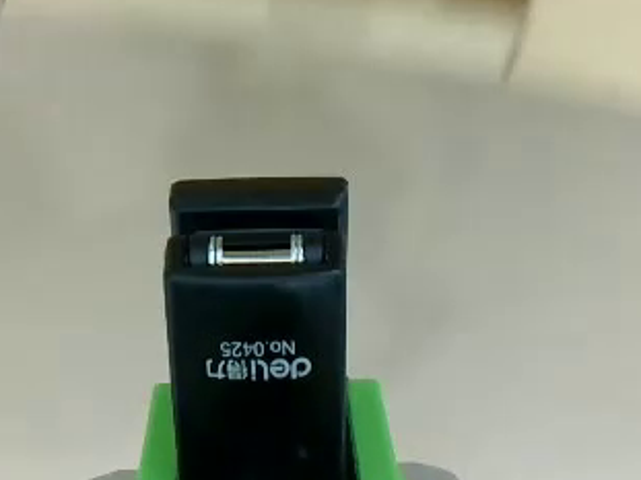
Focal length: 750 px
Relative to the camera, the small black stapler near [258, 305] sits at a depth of eleven centimetres.
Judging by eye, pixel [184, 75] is thirty-three centimetres from the camera.
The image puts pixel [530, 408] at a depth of forty-four centimetres.
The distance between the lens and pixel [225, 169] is thirty-five centimetres.
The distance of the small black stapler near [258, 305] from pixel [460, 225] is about twenty-eight centimetres.
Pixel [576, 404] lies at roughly forty-five centimetres from the camera.
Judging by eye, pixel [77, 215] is thirty-five centimetres from the camera.
